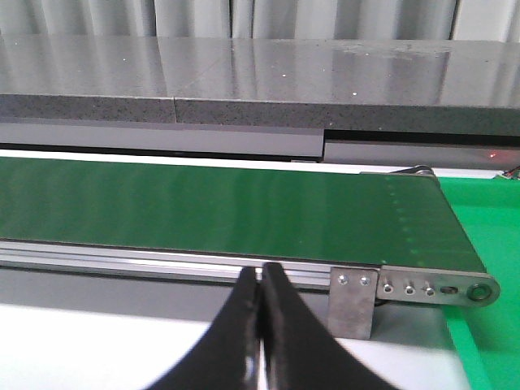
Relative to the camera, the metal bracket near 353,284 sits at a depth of 29.7 centimetres.
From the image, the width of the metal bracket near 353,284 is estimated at 3.3 centimetres.
